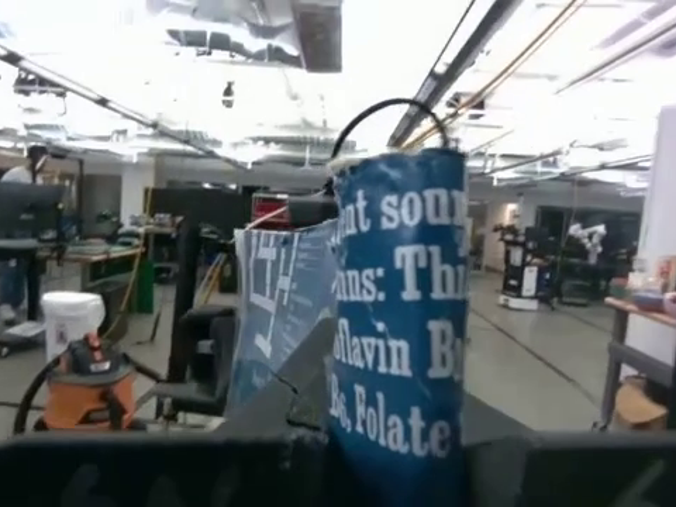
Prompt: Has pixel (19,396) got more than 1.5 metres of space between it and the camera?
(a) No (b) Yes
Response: (b) Yes

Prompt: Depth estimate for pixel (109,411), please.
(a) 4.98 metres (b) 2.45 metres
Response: (b) 2.45 metres

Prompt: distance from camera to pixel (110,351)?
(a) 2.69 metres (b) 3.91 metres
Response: (a) 2.69 metres

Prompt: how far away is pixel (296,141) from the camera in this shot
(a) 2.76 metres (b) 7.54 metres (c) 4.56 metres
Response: (c) 4.56 metres

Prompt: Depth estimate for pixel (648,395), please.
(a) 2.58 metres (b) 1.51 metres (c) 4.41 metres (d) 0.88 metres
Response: (b) 1.51 metres

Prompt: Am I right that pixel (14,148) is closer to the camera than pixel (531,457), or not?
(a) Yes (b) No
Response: (b) No

